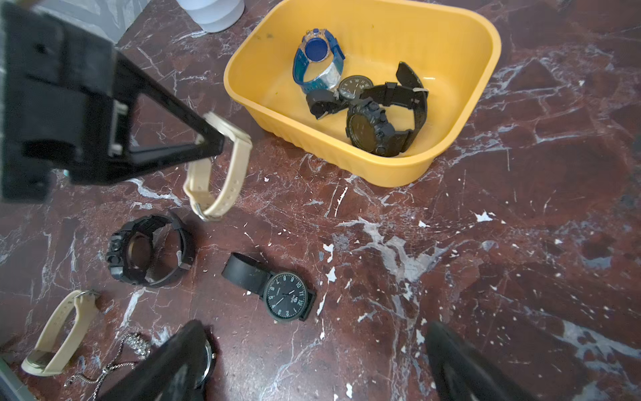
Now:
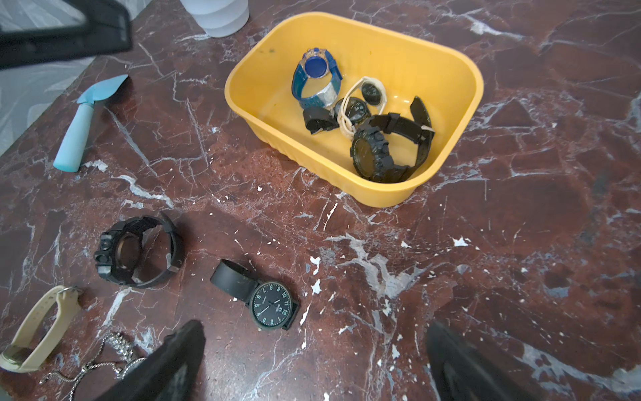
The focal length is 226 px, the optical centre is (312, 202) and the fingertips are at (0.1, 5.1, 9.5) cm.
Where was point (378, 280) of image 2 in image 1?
[397, 263]
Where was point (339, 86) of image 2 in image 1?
[342, 65]
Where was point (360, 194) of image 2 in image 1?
[370, 175]
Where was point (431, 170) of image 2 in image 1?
[444, 143]
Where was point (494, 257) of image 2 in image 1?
[523, 230]
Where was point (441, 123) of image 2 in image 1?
[453, 92]
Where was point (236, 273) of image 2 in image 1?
[247, 266]
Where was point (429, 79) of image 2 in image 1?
[439, 46]
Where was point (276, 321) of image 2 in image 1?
[291, 312]
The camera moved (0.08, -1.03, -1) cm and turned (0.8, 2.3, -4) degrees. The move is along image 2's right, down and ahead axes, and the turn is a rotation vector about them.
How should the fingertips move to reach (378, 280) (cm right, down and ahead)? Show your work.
Same point in image 1: (397, 263)
Lens distortion: small
With the camera's turn undone = (397, 263) rotated by (-0.8, -2.3, 4) degrees = (383, 271)
Parallax in y = 271 - 280 = -9 px, too small to triangulate
Depth: about 21.4 cm
Right of the camera: about 6.3 cm
Down from the camera: about 6.9 cm
From the fingertips = (right, down, depth) - fingertips = (6.3, 6.9, 21.4) - (0.1, 5.1, 9.5) = (6.2, 1.8, 11.9) cm
Between the fingers? no
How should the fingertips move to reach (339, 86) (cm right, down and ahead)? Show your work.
Same point in image 1: (342, 65)
Lens distortion: small, but non-square pixels can throw off triangulation
Depth: about 28.4 cm
Right of the camera: about 3.3 cm
Down from the camera: about -13.6 cm
From the fingertips = (right, down, depth) - fingertips = (3.3, -13.6, 28.4) - (0.1, 5.1, 9.5) = (3.2, -18.7, 18.9) cm
Between the fingers? no
